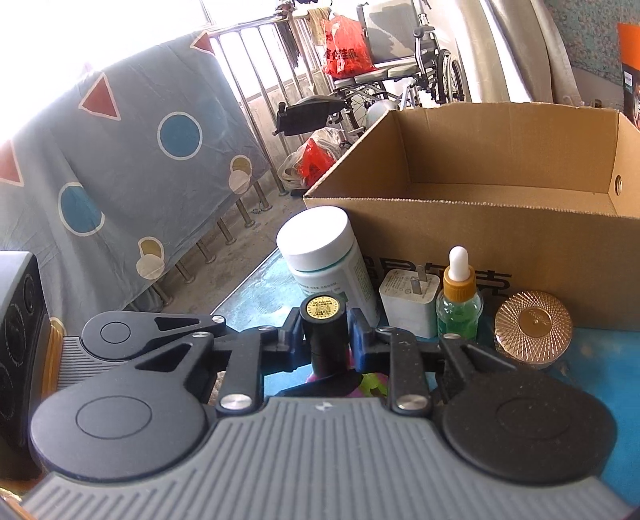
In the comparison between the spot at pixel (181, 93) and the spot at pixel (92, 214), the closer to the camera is the spot at pixel (92, 214).
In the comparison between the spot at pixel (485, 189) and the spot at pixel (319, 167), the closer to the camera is the spot at pixel (485, 189).
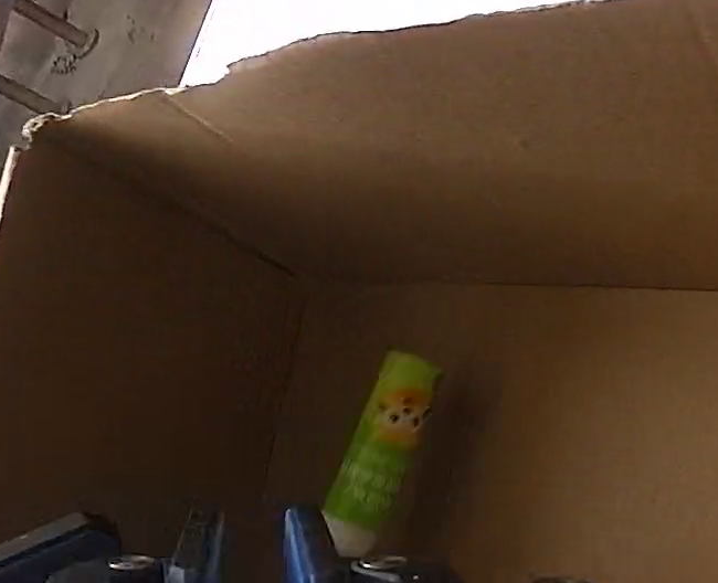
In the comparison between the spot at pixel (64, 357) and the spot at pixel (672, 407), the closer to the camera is the spot at pixel (64, 357).
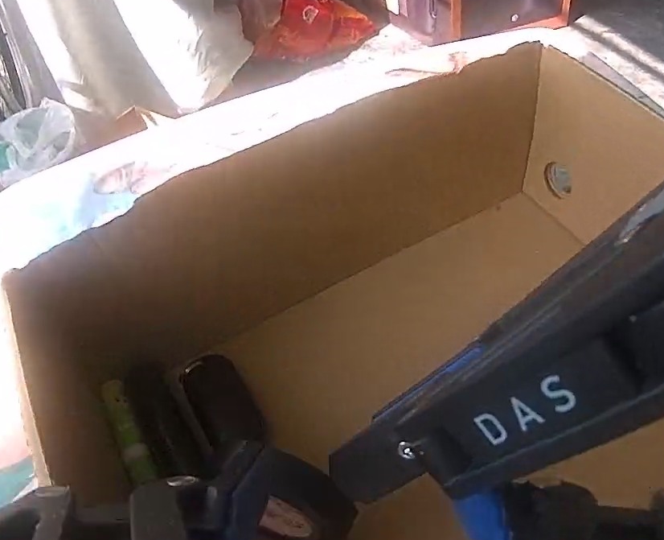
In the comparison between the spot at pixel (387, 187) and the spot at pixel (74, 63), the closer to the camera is the spot at pixel (387, 187).
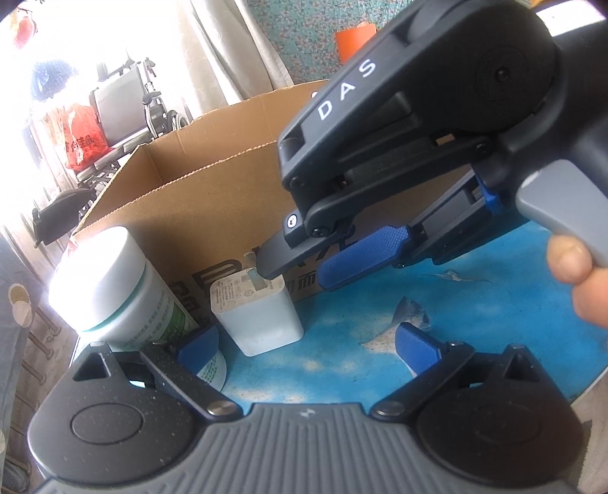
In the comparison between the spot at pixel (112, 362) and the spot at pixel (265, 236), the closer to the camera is the spot at pixel (112, 362).
